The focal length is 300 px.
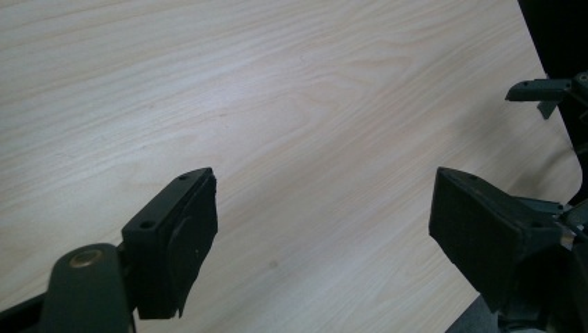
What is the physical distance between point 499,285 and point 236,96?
19.2cm

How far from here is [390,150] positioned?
0.884 ft

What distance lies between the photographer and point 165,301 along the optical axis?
0.069 metres

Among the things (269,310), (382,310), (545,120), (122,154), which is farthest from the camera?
(545,120)

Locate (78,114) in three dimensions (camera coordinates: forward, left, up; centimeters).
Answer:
(18.2, 13.2, 3.2)

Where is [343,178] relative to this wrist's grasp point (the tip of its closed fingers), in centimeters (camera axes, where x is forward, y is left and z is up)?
(13.6, -3.1, -0.2)

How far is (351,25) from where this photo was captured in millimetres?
261

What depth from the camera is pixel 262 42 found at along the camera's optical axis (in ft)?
0.752

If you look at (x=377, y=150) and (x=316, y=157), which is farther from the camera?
(x=377, y=150)

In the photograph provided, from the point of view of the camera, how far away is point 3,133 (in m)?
0.169

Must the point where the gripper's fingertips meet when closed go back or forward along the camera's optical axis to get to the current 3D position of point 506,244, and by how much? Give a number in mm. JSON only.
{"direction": "back", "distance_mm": 46}

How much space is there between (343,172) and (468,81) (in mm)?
180

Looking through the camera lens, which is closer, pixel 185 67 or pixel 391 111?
pixel 185 67

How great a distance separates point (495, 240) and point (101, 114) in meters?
0.211

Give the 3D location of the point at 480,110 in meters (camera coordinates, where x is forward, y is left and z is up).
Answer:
(0.317, -0.197, 0.060)

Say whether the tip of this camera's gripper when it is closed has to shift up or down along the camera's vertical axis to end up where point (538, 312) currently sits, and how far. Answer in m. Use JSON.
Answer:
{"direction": "down", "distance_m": 0.026}

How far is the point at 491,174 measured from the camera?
0.319 m

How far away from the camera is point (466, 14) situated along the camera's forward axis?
1.038ft

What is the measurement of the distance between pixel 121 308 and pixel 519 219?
0.082m

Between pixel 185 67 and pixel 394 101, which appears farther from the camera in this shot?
pixel 394 101

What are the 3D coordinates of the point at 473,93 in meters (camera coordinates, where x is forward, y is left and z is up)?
(0.315, -0.189, 0.077)

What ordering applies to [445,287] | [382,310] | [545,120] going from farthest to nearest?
[545,120] > [445,287] > [382,310]

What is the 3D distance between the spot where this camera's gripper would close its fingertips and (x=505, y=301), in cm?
6.4

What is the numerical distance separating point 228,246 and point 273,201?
0.149 feet

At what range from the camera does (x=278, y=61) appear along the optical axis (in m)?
0.233

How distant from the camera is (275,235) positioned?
22.5 centimetres

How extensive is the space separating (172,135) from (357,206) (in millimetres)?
154
